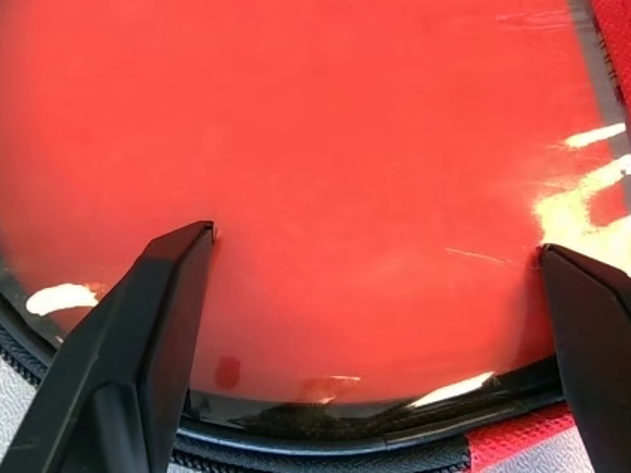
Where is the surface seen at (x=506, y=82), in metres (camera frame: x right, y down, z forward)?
(0.045, -0.036, 0.137)

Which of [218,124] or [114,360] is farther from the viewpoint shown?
[218,124]

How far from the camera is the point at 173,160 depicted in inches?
5.16

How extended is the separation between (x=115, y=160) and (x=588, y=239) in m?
0.10

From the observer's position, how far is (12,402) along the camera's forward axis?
133 millimetres

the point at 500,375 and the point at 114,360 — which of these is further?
the point at 500,375

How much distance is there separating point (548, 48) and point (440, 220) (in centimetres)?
5.4

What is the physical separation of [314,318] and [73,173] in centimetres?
6.2

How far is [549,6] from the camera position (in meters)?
0.14

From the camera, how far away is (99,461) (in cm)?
7.7

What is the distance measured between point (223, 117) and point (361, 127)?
3.2 cm

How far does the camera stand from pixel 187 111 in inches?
5.33

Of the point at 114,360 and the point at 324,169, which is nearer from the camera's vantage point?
the point at 114,360

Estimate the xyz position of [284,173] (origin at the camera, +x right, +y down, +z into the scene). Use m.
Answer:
(-0.007, -0.014, 0.130)

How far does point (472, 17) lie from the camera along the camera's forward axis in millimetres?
145

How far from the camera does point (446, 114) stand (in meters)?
0.13

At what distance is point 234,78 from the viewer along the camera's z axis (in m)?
0.14
